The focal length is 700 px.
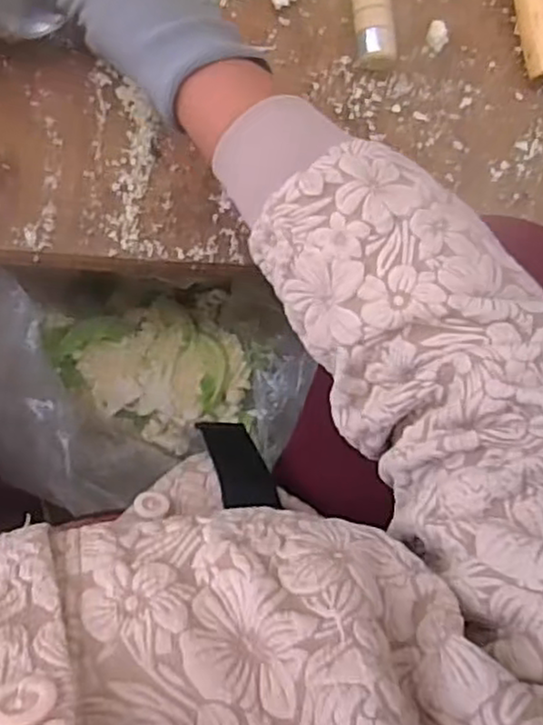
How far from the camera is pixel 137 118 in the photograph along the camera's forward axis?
1.402ft

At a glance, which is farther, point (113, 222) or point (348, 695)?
point (113, 222)

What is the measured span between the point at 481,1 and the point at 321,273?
276 mm

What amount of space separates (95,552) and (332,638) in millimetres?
87

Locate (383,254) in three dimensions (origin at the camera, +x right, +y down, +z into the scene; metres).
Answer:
(0.048, -0.046, 0.288)

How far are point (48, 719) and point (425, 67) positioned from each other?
415mm

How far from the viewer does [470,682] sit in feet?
0.58

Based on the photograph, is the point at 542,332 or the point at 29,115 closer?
the point at 542,332

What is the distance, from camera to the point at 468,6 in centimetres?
44.3

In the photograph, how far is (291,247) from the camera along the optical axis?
31.1cm

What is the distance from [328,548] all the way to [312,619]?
1.27 inches

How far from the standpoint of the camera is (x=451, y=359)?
0.27m

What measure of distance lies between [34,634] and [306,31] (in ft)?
1.24

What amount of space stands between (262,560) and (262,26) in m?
0.34

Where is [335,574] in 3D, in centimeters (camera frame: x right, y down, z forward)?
(1.9, 6.2, 21.1)

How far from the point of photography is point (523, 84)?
449 millimetres

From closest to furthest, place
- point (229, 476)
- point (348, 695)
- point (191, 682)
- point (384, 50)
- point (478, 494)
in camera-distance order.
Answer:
point (348, 695)
point (191, 682)
point (478, 494)
point (229, 476)
point (384, 50)

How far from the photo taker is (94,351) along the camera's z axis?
67.2cm

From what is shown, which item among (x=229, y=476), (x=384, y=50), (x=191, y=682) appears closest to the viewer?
(x=191, y=682)

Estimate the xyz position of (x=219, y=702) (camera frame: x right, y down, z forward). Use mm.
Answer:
(-13, 89, 195)

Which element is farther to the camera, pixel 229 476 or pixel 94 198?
pixel 94 198

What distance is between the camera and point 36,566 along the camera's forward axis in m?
0.23

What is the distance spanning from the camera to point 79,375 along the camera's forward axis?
0.66 m
